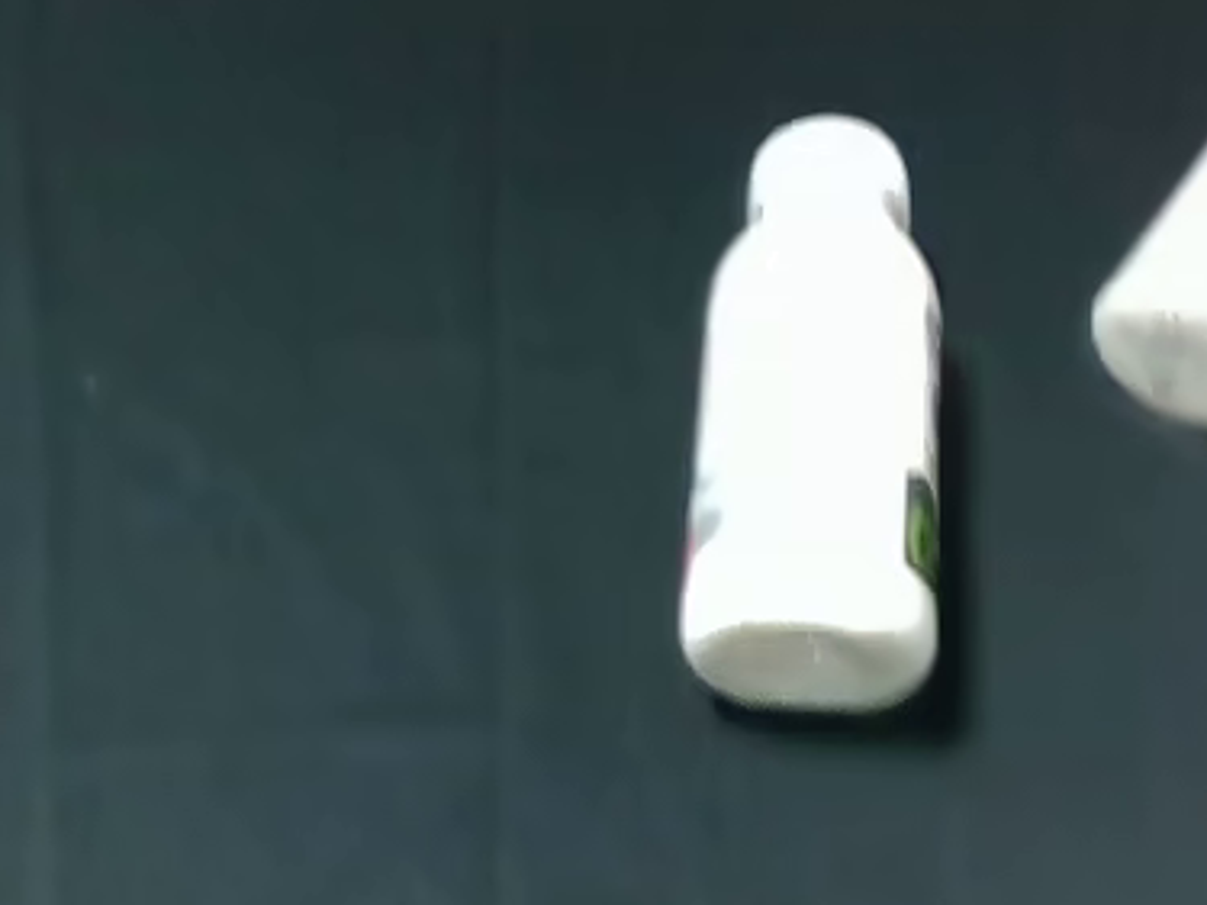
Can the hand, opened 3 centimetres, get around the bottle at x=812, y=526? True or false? false
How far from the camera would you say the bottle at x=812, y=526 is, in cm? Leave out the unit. 43
